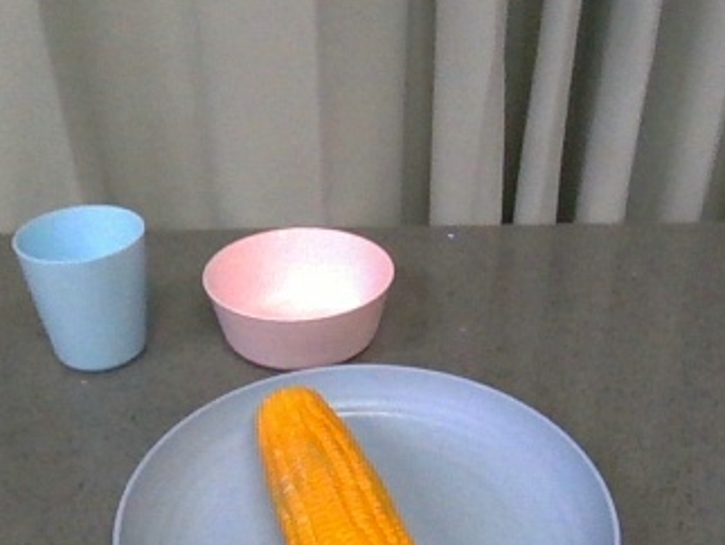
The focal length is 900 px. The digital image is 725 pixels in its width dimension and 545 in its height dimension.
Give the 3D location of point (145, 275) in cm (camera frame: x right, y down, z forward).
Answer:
(-13.2, 0.3, 54.3)

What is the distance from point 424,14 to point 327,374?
1.020 ft

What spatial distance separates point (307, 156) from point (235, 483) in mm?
323

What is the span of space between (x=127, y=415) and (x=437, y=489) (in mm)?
187

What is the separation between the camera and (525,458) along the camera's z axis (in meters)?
0.45

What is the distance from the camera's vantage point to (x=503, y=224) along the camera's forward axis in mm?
750

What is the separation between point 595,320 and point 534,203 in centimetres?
15.4

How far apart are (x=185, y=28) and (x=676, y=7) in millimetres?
355

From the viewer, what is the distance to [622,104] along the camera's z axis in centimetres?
68.6

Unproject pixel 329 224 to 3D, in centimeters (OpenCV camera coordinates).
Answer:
(-2.7, -3.7, 73.4)

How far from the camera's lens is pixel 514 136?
28.17 inches

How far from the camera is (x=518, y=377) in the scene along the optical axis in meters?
0.54

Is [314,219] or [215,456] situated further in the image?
[314,219]

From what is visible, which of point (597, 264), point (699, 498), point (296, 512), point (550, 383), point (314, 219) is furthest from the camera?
point (314, 219)

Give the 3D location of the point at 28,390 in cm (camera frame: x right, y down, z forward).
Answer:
(-20.1, 7.1, 53.1)

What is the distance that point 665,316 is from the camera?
60.9cm

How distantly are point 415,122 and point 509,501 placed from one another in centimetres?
37.2

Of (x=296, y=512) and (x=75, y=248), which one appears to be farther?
(x=75, y=248)

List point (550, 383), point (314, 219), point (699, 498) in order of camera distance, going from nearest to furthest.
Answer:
1. point (699, 498)
2. point (550, 383)
3. point (314, 219)

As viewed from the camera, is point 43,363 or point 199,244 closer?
point 43,363

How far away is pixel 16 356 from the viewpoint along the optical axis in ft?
1.85

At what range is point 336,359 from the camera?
0.55 meters

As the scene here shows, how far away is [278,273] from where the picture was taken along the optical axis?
0.61 m
